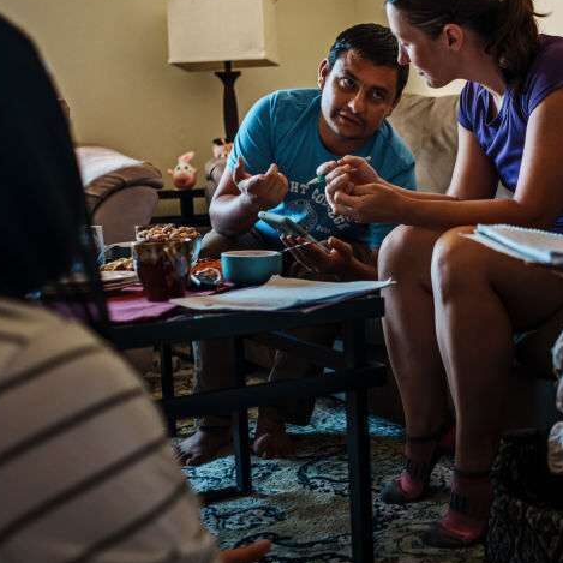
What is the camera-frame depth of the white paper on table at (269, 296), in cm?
155.1
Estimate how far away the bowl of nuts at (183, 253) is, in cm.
168.6
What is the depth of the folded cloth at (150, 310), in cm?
149.0
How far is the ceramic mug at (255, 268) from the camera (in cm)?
173.8
